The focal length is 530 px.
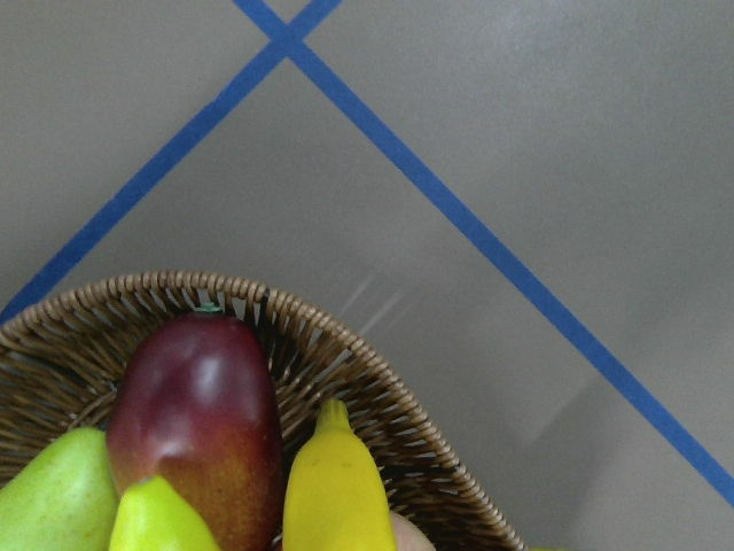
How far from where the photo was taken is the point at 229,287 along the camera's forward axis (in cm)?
20.6

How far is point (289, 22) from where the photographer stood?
24.4cm

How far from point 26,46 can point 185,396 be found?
18.5cm

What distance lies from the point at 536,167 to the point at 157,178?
178mm

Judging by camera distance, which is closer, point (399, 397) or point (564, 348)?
point (399, 397)

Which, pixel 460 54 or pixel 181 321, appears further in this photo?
pixel 460 54

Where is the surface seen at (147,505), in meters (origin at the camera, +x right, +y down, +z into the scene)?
(-0.069, 0.072, 0.165)

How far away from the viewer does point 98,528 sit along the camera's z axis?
18.9 cm

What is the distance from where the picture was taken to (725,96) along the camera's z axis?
248mm

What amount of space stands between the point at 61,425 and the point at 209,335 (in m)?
0.100

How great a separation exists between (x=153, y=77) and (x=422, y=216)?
14.1 cm

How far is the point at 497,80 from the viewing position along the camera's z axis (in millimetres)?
247

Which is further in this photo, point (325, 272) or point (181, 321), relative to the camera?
point (325, 272)

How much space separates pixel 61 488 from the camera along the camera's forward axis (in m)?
0.190

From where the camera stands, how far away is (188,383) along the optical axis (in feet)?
0.609

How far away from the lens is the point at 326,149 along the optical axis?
248mm

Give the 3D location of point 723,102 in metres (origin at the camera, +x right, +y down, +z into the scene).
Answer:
(0.168, -0.081, 0.248)

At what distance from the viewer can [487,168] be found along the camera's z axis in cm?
24.9

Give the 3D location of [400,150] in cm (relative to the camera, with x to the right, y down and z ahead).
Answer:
(1.6, -5.8, 24.8)

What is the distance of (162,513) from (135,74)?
0.190 meters

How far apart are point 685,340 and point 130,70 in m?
0.293
